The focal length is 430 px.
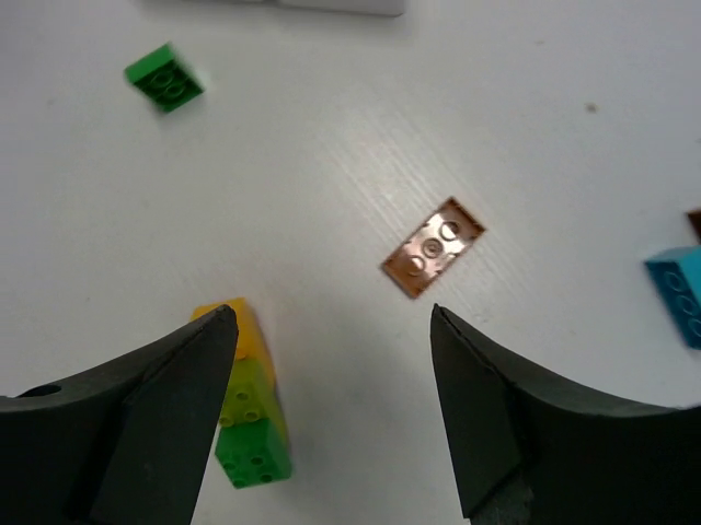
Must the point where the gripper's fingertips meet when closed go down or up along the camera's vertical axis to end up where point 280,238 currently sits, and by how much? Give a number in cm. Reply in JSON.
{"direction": "up", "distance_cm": 3.7}

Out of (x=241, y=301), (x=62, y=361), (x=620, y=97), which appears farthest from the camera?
(x=62, y=361)

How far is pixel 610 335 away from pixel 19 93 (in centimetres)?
44.5

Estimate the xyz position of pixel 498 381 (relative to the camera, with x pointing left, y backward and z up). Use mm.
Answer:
(-30, -86, -23)

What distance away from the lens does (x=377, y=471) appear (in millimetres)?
286

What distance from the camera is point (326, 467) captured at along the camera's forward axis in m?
0.288

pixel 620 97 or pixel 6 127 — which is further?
pixel 6 127

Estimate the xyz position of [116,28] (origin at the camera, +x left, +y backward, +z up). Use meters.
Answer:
(0.168, -0.304, 0.172)

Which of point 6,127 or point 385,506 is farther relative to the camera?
point 6,127

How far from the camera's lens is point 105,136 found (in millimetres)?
302

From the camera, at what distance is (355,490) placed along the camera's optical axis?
11.27 inches

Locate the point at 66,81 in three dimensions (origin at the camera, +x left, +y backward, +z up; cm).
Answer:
(20.5, -30.5, 13.5)

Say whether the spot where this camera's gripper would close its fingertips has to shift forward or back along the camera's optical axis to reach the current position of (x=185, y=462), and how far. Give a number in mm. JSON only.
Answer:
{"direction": "back", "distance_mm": 45}

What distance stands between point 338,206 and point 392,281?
62mm

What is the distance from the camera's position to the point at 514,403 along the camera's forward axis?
0.255 feet

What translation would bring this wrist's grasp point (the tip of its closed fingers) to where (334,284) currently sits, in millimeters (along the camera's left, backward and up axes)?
(5, -141, 6)

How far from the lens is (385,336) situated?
0.287 m

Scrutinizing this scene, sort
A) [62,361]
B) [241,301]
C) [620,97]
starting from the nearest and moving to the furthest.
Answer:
[241,301] < [620,97] < [62,361]

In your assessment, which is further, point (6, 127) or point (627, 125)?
point (6, 127)

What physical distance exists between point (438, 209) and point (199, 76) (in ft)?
0.626

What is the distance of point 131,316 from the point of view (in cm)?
29.8

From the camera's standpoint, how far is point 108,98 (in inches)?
11.92

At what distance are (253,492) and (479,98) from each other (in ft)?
1.009

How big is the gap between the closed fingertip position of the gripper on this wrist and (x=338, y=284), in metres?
0.141

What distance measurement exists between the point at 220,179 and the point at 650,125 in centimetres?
29.0

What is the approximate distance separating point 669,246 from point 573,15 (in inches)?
6.54

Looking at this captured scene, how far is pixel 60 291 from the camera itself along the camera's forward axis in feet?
0.991
